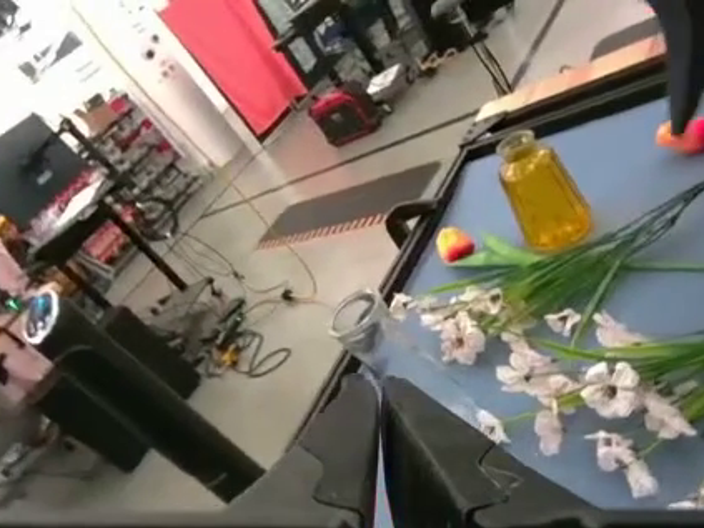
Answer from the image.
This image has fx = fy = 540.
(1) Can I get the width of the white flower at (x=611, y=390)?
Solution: Something like 34 mm.
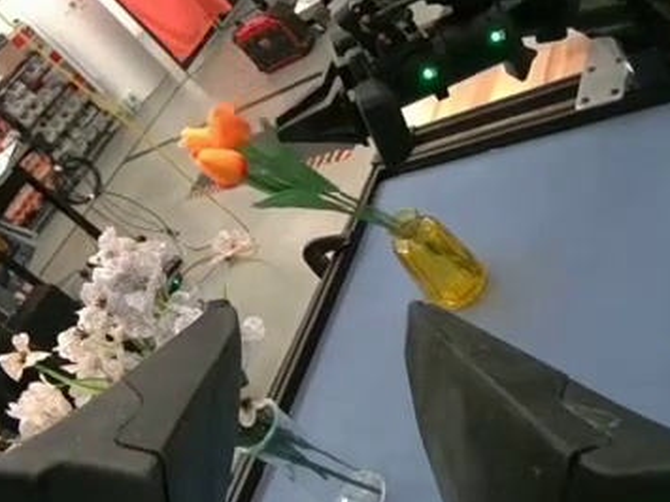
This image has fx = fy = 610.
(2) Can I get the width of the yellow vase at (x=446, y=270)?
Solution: Something like 58 mm.
